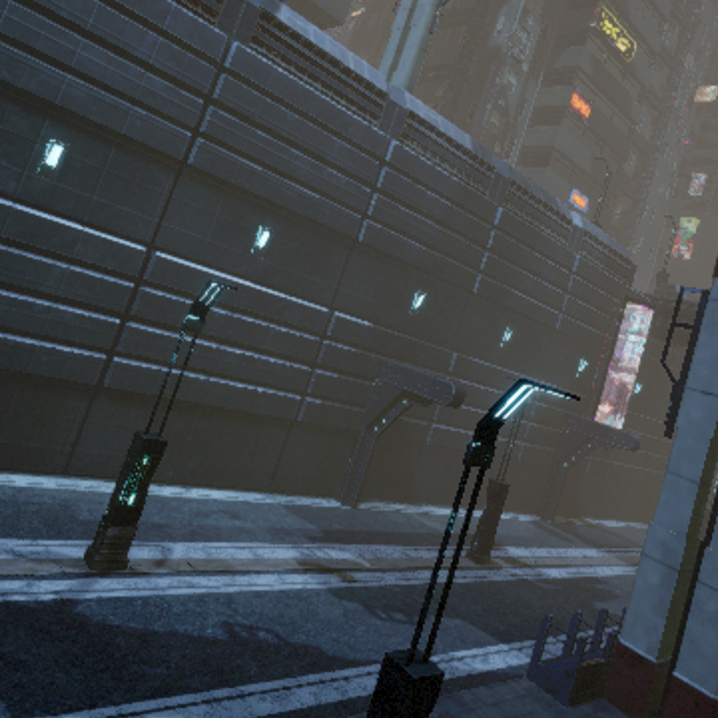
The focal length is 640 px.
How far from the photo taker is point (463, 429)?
84.8 feet

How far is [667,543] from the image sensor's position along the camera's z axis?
13.1 meters

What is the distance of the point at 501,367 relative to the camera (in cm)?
2638

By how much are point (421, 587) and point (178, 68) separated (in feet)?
47.3

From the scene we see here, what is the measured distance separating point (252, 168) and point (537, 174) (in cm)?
2805

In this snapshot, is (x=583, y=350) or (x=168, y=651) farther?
(x=583, y=350)

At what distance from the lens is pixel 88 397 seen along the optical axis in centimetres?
1703

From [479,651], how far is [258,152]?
1349 cm

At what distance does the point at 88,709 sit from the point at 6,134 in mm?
11519

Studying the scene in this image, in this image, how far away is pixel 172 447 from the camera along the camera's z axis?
18698mm

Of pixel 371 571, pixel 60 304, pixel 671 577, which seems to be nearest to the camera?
pixel 671 577

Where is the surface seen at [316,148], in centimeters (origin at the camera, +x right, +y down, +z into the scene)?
(-124, -638, 1869)

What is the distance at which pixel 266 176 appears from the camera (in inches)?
708

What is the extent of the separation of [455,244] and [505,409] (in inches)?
670

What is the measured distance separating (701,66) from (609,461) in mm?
44097

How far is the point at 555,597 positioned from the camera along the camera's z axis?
63.2 ft

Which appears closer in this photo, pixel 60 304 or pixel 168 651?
pixel 168 651

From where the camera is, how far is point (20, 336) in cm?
1567

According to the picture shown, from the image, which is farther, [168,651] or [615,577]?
[615,577]

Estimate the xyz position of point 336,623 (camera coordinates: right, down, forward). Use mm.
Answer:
(-348, 5085, 13642)

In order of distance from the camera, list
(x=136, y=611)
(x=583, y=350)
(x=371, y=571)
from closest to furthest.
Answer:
1. (x=136, y=611)
2. (x=371, y=571)
3. (x=583, y=350)

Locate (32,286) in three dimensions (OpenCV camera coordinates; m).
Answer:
(-7.34, -1.79, 15.39)

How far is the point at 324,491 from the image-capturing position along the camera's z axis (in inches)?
880
